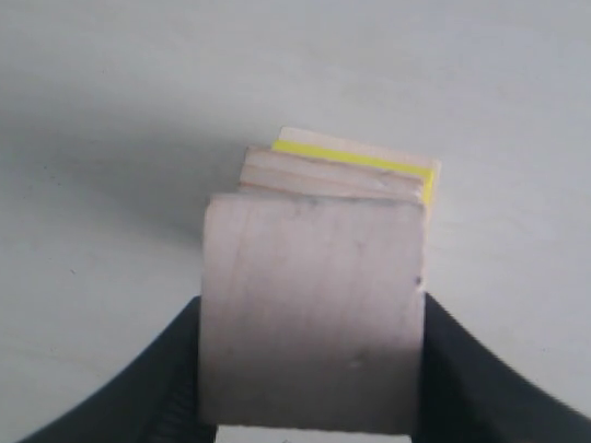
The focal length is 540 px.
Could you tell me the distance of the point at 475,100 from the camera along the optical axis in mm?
328

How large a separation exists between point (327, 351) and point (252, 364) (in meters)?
0.014

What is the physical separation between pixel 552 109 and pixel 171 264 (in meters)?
0.254

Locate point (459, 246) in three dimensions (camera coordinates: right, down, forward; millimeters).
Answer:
(99, 15, 329)

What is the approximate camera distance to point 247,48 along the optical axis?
0.343 meters

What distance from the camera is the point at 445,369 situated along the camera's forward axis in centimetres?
9.0

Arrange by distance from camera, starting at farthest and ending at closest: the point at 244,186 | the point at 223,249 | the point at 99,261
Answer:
the point at 99,261
the point at 244,186
the point at 223,249

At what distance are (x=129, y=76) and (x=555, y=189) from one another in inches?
10.89

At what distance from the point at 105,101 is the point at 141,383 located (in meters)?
0.303

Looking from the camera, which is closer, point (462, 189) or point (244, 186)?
point (244, 186)

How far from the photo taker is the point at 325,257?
0.326ft

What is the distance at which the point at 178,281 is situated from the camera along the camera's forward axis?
1.141ft

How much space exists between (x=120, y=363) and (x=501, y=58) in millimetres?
305

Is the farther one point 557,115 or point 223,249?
point 557,115

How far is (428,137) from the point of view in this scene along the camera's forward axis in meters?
0.331

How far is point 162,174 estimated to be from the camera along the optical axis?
349 mm

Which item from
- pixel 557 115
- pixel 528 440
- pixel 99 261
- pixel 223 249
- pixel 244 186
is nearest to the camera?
pixel 528 440

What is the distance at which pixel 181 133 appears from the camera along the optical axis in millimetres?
348

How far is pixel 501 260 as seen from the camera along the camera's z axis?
32.6 cm

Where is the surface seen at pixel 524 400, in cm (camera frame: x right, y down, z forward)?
(3.2, 2.5, 7.7)

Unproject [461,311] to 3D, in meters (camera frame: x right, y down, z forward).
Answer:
(0.100, 0.054, 0.328)
